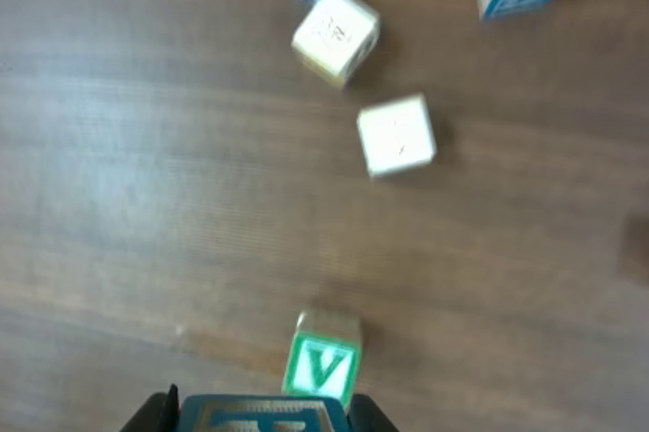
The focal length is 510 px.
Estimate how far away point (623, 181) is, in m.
0.25
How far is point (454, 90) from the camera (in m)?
0.27
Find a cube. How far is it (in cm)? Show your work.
Position in the image: (337, 35)
Edge pixels: (313, 68), (360, 4)
Size in the image = √((360 − 313)² + (68 − 4)²) = 79 px
True size ≈ 3.8 cm
Distance = focal length × true size ÷ size in the image = 510 × 3.8 ÷ 79 = 24.5 cm
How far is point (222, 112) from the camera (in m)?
0.29
